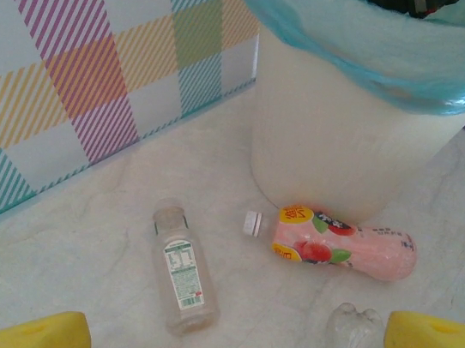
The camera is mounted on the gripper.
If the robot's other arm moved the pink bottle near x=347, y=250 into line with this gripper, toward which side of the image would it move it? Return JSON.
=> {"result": "left"}
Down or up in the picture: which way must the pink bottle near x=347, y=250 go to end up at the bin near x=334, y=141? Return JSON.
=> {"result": "up"}
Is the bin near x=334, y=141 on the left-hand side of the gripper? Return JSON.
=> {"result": false}
